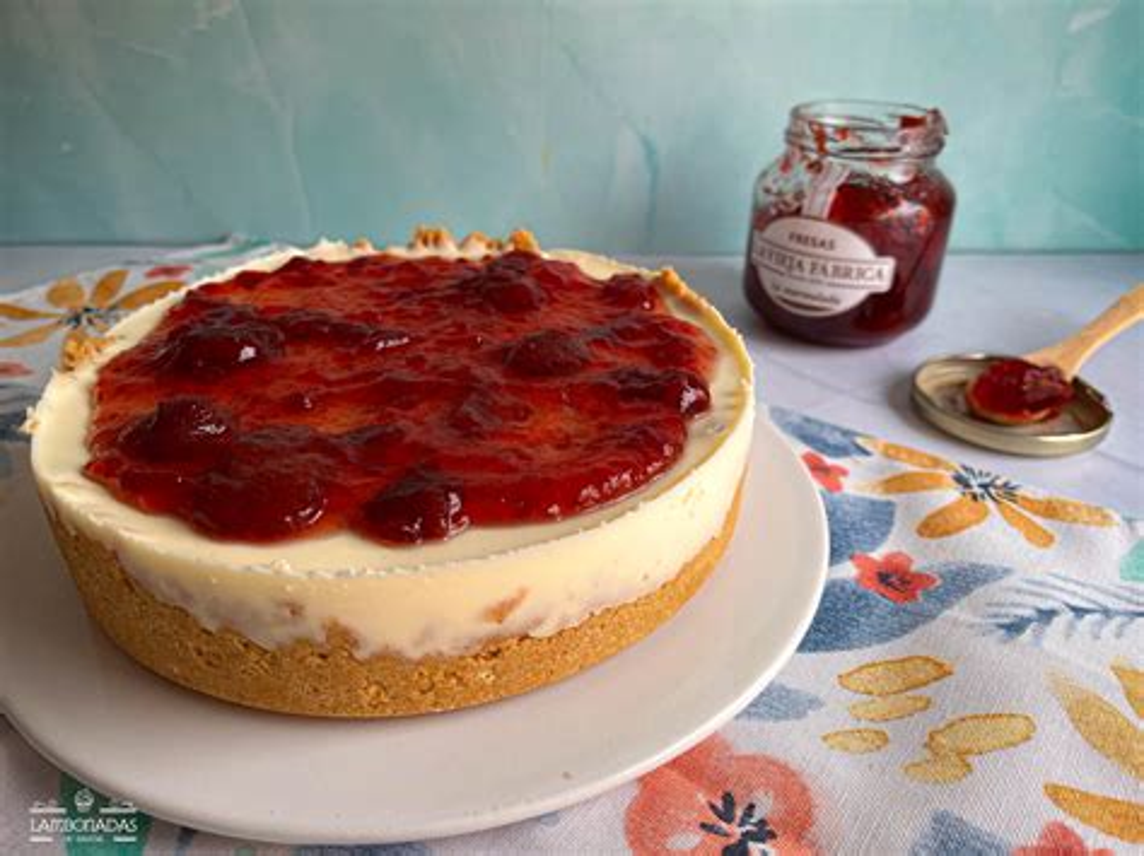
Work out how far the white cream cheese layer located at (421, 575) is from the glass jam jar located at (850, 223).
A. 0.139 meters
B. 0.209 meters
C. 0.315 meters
C.
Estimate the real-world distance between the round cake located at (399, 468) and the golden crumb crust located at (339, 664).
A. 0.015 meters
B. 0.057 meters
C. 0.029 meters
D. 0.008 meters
B.
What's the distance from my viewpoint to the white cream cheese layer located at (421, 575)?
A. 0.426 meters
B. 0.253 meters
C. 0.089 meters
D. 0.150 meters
A.
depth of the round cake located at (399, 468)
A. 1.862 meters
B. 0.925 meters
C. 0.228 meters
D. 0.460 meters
D.
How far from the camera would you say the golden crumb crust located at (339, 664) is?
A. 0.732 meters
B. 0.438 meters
B.
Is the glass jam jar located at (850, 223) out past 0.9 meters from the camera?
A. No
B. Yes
A.
